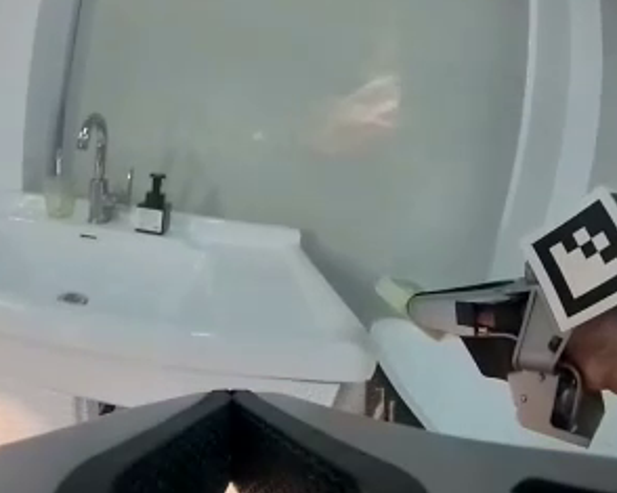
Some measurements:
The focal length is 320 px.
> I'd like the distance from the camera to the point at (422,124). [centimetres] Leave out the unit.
97.6
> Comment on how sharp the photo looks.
The photo is somewhat soft and blurry, with little fine detail.
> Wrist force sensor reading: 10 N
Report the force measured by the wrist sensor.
10 N
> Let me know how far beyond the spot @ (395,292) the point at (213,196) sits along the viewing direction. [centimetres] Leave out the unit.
55.3
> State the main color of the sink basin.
white
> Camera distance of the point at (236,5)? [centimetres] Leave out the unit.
75.3
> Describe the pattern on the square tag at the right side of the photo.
black and white blocky squares
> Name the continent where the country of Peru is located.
Peru is located in South America.
